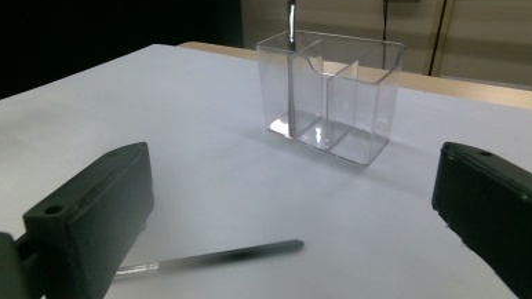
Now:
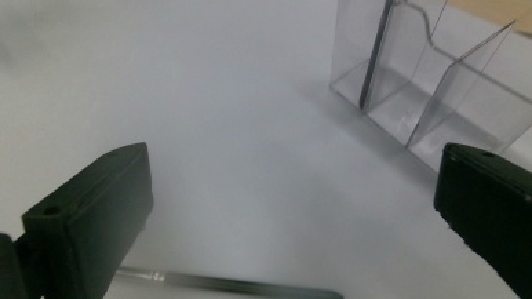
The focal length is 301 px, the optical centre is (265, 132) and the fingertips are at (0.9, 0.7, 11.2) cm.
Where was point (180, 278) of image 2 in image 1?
[174, 262]
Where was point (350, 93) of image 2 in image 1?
[281, 129]
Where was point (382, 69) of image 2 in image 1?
[298, 112]
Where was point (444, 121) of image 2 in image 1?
[348, 133]
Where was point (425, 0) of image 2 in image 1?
[308, 54]
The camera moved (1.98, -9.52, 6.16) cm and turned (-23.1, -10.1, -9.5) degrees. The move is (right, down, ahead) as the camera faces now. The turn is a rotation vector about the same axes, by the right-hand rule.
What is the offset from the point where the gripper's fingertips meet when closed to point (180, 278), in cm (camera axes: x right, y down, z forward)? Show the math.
Match in image 1: (174, 262)
Lens distortion: small
With the camera's turn undone = (174, 262) rotated by (23.1, 10.1, 9.5) degrees = (226, 121)
Shift in y = 121 - 278 = -157 px
Pixels from centre = 121 - 132 = -11 px
Depth = (focal length * move down - pixels from centre * move ahead) / shift = (301 * (-9.52) - (-11) * 6.16) / (-157) = (-2865.52 - (-67.76)) / (-157) = -2797.76 / (-157) = 17.8 cm
Right of the camera = (x - centre x) * depth / focal length = (180 - 265) * 17.8 / 301 = -5.0 cm
Down from the camera = (y - centre y) * depth / focal length = (278 - 132) * 17.8 / 301 = 8.6 cm
Offset = (right, down, depth) - fingertips = (-5.0, 8.6, 17.8) - (0.9, 0.7, 11.2) = (-5.9, 7.9, 6.6) cm
Between the fingers? no
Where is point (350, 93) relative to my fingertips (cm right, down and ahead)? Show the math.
Match in image 1: (281, 129)
Lens distortion: small
With the camera's turn undone = (281, 129) rotated by (23.1, 10.1, 9.5) degrees = (351, 6)
Shift in y = 6 - 93 = -87 px
Pixels from centre = 6 - 132 = -126 px
Depth = (focal length * move down - pixels from centre * move ahead) / shift = (301 * (-9.52) - (-126) * 6.16) / (-87) = (-2865.52 - (-776.16)) / (-87) = -2089.36 / (-87) = 24.0 cm
Right of the camera = (x - centre x) * depth / focal length = (350 - 265) * 24.0 / 301 = 6.8 cm
Down from the camera = (y - centre y) * depth / focal length = (93 - 132) * 24.0 / 301 = -3.1 cm
Offset = (right, down, depth) - fingertips = (6.8, -3.1, 24.0) - (0.9, 0.7, 11.2) = (5.9, -3.8, 12.8) cm
Between the fingers? no
